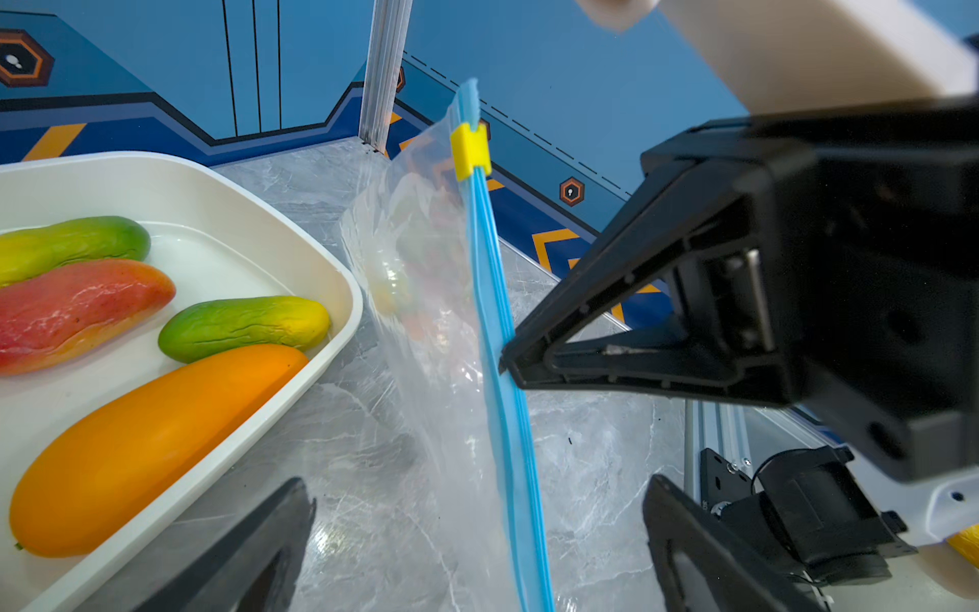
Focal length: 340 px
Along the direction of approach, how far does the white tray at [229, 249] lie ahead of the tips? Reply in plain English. The remaining forward travel before the fingers are even with the white tray at [229, 249] is 29.4 centimetres.
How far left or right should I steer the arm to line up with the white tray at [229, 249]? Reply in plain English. Compared with the fingertips, the white tray at [229, 249] sits off to the side by 27.1 centimetres left.
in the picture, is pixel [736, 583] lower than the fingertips Yes.
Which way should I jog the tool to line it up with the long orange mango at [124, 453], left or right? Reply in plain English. To bring the tool in line with the long orange mango at [124, 453], nudge it left.
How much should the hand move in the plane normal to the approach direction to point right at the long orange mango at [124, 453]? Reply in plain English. The in-plane displacement from the gripper axis to the long orange mango at [124, 453] amounts to 20.1 centimetres left and 7.2 centimetres down.
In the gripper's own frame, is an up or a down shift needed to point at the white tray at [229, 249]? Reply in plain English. In gripper coordinates, pointing straight at the white tray at [229, 249] requires the gripper to move down.
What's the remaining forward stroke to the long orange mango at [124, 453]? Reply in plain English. Along where the gripper points, the separation between its tips and the long orange mango at [124, 453] is 7.4 centimetres.
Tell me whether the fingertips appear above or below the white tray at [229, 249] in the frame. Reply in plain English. The fingertips appear below the white tray at [229, 249] in the frame.
